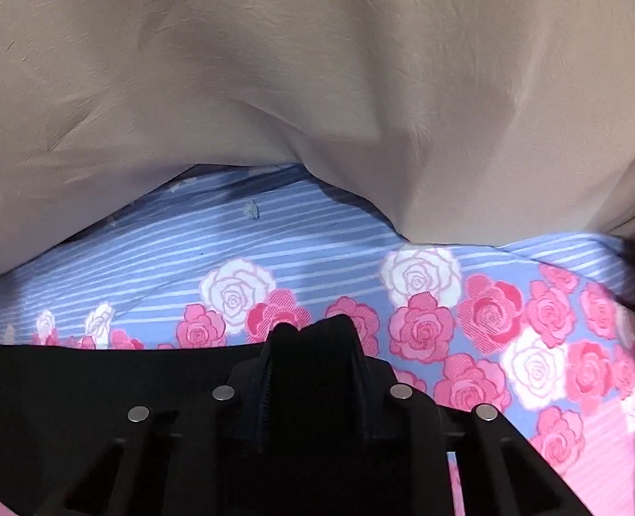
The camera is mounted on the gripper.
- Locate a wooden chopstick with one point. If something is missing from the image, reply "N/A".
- N/A
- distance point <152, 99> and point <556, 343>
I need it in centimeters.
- 22.7 centimeters
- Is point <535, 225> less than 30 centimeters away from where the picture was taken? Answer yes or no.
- Yes
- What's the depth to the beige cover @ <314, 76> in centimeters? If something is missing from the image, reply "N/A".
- 8.7 centimeters
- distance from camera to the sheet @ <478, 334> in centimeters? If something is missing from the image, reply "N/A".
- 11.7 centimeters
